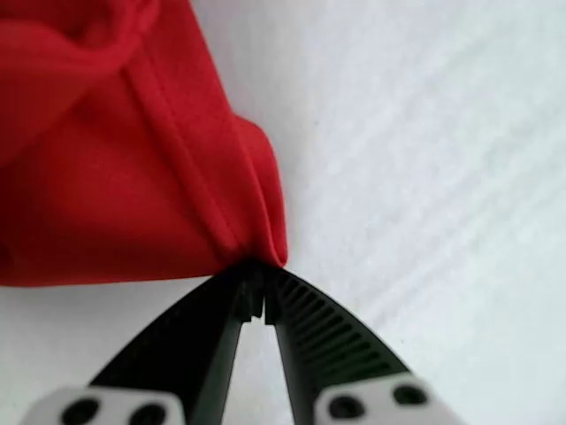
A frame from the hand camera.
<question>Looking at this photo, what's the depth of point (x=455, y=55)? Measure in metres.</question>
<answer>0.146 m</answer>
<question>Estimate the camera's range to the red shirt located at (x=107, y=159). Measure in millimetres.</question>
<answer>119 mm</answer>
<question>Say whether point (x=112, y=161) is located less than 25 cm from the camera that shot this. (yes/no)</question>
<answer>yes</answer>
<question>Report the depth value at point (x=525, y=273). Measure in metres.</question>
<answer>0.207 m</answer>
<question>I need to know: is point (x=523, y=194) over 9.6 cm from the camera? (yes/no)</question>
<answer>yes</answer>
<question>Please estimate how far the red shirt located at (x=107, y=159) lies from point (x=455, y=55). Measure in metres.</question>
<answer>0.125 m</answer>
